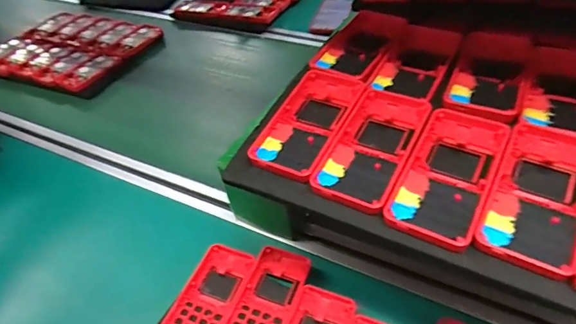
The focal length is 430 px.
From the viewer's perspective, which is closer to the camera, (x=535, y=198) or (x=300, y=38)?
(x=535, y=198)

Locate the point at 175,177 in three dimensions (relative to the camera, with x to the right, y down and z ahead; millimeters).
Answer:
(-171, 24, 654)

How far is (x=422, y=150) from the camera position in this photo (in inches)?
14.04

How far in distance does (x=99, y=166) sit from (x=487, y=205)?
1.915 feet

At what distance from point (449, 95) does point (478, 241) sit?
6.19 inches

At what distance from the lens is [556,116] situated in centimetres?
37.3

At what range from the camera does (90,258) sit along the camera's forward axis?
65.1cm

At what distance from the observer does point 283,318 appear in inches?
18.20

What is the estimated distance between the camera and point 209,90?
0.825 m

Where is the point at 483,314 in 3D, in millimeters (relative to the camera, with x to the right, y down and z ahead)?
(208, 162, 459)

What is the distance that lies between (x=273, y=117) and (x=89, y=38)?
0.837 m

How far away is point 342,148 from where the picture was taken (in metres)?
0.373

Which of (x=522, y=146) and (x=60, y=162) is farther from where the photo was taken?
(x=60, y=162)

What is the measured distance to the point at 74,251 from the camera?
659 mm

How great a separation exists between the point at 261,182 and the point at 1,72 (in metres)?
0.886

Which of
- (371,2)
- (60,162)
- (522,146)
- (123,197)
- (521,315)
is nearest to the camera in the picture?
(522,146)

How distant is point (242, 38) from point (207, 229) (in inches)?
19.89

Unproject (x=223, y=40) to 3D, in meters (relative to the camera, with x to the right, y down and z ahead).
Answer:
(-0.148, -0.277, 0.989)

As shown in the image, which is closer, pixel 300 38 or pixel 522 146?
pixel 522 146

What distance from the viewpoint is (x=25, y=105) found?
917mm

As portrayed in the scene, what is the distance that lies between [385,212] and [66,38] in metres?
0.963

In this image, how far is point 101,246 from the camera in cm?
64.7

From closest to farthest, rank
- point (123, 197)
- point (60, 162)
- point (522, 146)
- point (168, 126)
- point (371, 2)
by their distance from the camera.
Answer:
point (522, 146) → point (371, 2) → point (123, 197) → point (60, 162) → point (168, 126)
